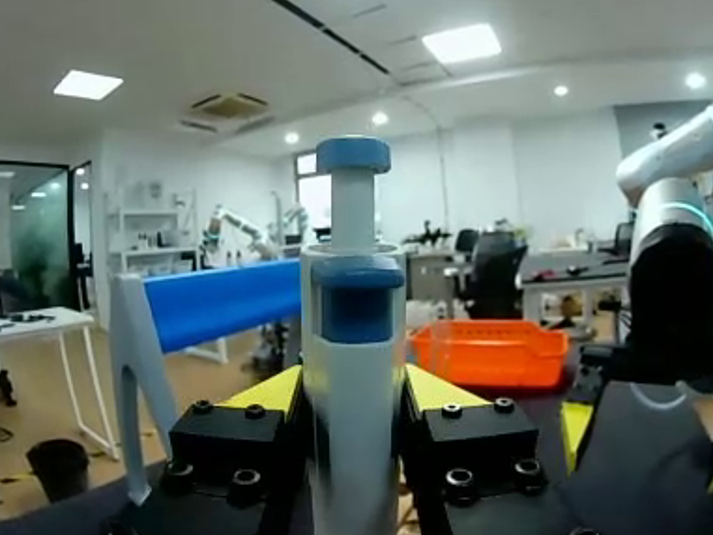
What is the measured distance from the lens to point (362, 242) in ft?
0.31

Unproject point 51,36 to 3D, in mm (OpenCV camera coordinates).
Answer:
(-2285, -1630, 1911)

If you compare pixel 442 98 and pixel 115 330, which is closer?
pixel 115 330

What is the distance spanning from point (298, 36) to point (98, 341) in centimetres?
373.1

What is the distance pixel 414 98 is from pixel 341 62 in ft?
3.89

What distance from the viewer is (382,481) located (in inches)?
3.83

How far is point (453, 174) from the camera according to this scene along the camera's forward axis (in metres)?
5.45

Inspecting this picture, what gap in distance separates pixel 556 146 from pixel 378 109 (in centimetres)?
247.8

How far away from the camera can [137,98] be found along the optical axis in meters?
3.45

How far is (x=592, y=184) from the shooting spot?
456.9 centimetres

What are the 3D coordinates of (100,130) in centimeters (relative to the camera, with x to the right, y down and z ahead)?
(-326.2, -165.1, 405.3)

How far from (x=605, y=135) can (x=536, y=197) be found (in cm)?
135.1

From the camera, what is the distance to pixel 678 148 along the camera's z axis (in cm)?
45.9

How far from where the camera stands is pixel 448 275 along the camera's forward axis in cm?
264.4

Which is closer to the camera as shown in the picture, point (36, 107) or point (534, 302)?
point (534, 302)

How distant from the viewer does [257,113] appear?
14.660 feet

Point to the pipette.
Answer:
(352,317)

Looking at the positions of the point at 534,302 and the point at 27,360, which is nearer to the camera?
the point at 534,302
